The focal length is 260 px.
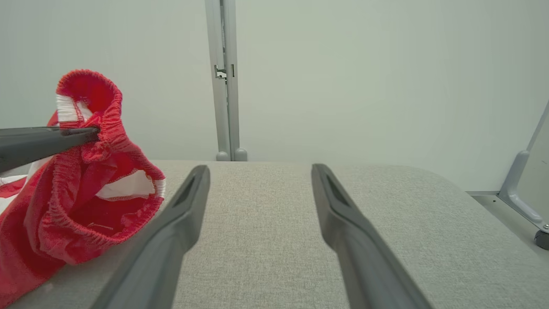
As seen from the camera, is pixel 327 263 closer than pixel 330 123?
Yes

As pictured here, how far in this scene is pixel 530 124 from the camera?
81.5 centimetres

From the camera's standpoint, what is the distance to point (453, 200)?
39.7 cm

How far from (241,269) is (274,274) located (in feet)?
0.109

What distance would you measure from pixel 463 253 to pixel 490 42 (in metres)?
0.680

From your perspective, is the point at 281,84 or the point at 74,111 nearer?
the point at 74,111

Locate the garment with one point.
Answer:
(89, 211)

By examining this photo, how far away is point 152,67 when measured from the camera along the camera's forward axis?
2.198ft

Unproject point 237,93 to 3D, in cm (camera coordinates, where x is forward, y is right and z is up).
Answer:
(72.8, -10.5, 17.3)

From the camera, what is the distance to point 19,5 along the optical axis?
0.578 m

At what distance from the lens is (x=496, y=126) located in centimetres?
81.4

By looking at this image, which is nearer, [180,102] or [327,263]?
[327,263]

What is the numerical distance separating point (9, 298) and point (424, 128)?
934mm

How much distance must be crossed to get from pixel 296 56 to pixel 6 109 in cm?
88.6

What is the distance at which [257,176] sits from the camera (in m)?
0.426

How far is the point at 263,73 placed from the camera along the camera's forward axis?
0.708 metres

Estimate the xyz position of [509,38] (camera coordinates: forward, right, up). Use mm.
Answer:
(703, 623, 307)

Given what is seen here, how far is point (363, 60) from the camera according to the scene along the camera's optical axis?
2.317ft
